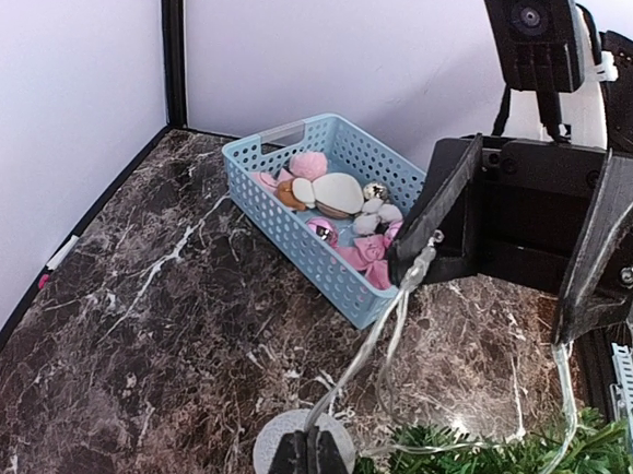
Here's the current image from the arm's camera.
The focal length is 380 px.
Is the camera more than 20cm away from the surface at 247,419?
yes
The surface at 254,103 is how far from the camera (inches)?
about 26.4in
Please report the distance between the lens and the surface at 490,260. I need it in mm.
about 175mm
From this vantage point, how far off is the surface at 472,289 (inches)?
about 18.6in
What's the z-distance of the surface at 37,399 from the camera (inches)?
about 11.1in
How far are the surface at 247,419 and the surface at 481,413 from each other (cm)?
about 24.8cm
